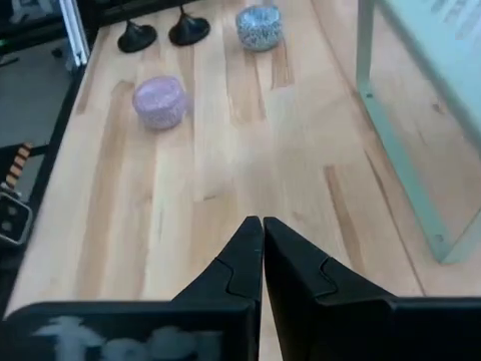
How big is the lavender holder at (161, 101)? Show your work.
True span ≈ 6.5 cm
Opposite edges: (149, 79), (173, 126)
Apparent span = √((173 - 149)² + (126 - 79)²) = 53 px
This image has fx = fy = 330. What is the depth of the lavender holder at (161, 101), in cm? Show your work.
Distance = focal length · true span / apparent span = 330 · 6.5 / 53 = 40.5 cm
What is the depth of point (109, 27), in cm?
59.9
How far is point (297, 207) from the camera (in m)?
0.301
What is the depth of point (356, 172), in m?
0.309
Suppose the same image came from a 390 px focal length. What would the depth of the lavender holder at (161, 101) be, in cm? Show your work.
Distance = focal length · true span / apparent span = 390 · 6.5 / 53 = 47.8 cm
